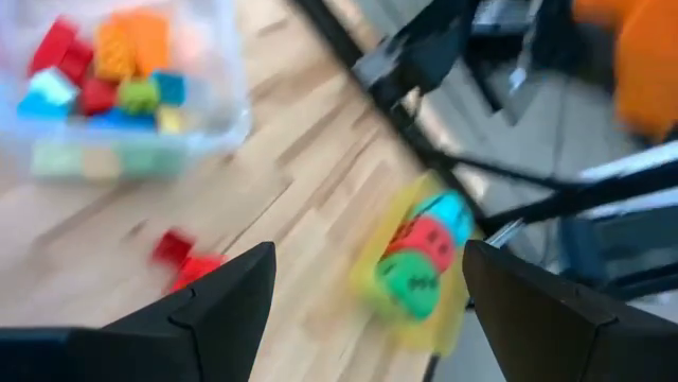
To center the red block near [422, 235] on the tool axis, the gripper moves 11.3 cm to the right and 18.7 cm down.
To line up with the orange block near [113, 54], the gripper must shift left.
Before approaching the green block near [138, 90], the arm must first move 21.6 cm to the left and 3.6 cm up.
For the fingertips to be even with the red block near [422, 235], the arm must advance 38.5 cm.
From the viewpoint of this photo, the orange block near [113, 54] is 37.8 cm away.
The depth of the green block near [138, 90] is 34.2 cm.
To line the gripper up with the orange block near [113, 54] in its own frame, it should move 26.5 cm to the left and 7.2 cm up.
